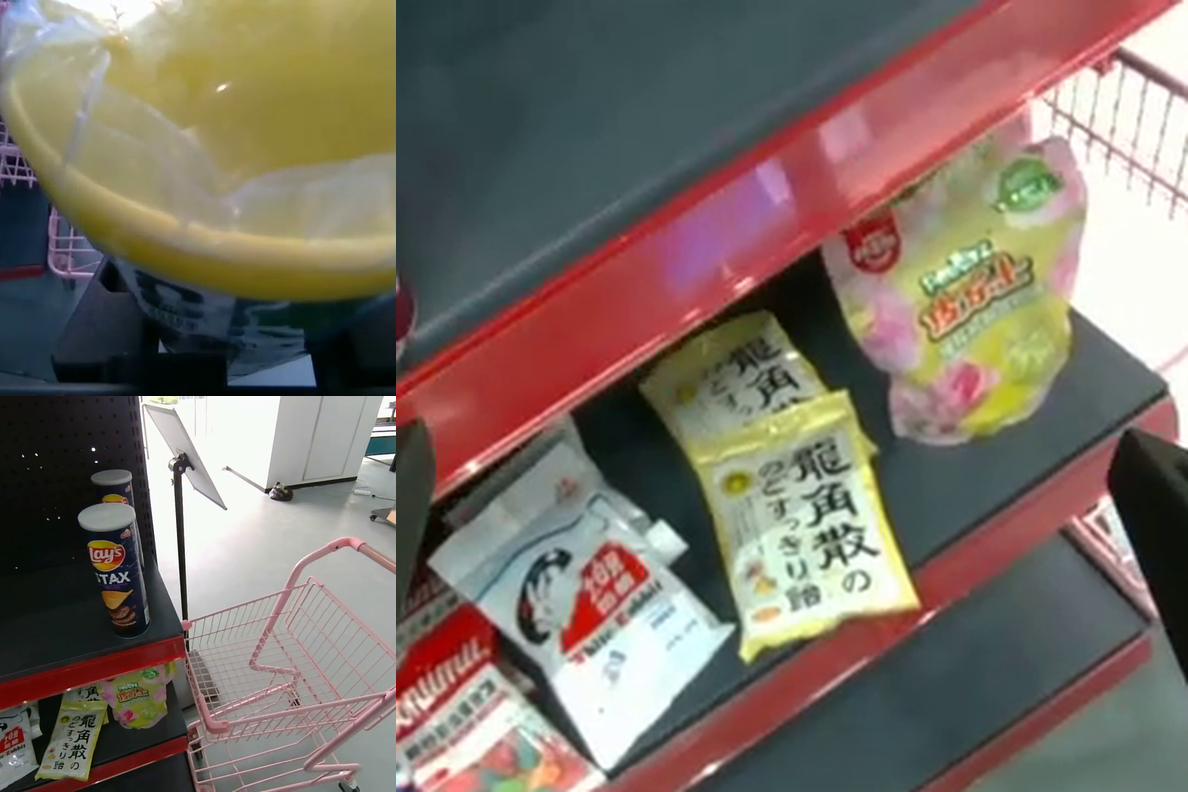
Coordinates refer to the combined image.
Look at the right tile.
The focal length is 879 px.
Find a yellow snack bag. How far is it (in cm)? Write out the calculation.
Pixel: (807, 521)
Edges: (723, 547), (881, 497)
Apparent size = √((881 - 723)² + (547 - 497)²) = 166 px
Actual size ≈ 12.3 cm
Distance = focal length · actual size / apparent size = 879 · 12.3 / 166 = 65.1 cm
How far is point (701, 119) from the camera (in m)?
0.285
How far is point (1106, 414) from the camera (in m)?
0.662
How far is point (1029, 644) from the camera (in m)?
0.988
